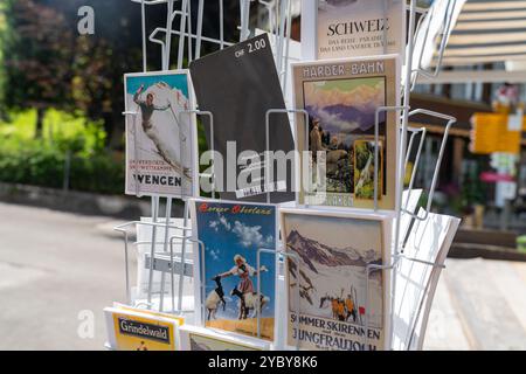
What's the distance between the postcard with mountain illustration at x=347, y=131 and the postcard at x=337, y=279?
A. 41 millimetres B. 146 millimetres C. 78 millimetres D. 22 millimetres
-> B.
Taking 440 millimetres as the threshold, is the postcard at x=337, y=279 beyond it from the camera?
A. Yes B. No
-> A.
distance camera pixel x=262, y=60
A. 802 millimetres B. 223 millimetres C. 117 millimetres D. 422 millimetres
-> A.
Please report the distance between the lens and pixel x=308, y=154.
A. 293 millimetres B. 484 millimetres C. 1320 millimetres D. 800 millimetres
-> D.
How far is it from pixel x=344, y=262 over to pixel x=389, y=81?
A. 362 millimetres B. 179 millimetres
-> B.
is the camera less than 300 millimetres away from the postcard with mountain illustration at x=347, y=131
A. No B. Yes
-> A.
